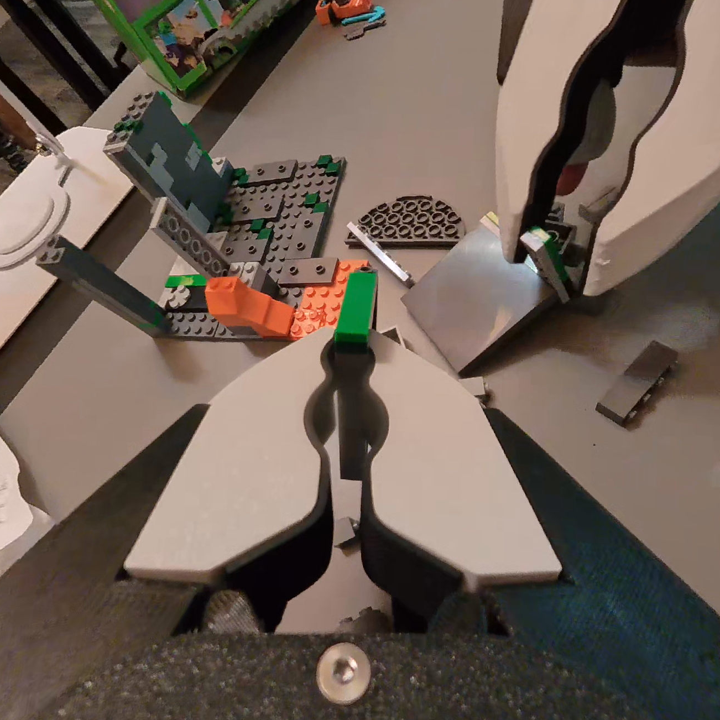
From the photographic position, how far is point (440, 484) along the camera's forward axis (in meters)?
0.08

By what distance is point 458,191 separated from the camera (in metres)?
0.24

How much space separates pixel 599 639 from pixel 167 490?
0.07 m

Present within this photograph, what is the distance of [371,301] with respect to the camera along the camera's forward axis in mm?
119

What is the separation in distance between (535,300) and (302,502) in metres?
0.14

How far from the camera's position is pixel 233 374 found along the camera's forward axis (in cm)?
23.1

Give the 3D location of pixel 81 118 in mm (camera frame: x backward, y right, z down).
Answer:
(-2174, -1369, -1181)

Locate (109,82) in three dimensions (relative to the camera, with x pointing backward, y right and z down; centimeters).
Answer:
(-126.4, -71.4, -78.7)

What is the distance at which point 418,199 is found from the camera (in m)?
0.24

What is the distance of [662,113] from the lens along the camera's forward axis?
4.58 inches

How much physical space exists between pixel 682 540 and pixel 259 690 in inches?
5.90

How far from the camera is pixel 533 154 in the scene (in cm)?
14.0

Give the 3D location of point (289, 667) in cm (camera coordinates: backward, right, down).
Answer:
(-4.9, -0.8, 3.4)

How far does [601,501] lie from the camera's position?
15.4cm

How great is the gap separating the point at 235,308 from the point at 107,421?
0.11m

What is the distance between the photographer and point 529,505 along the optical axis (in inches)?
2.91
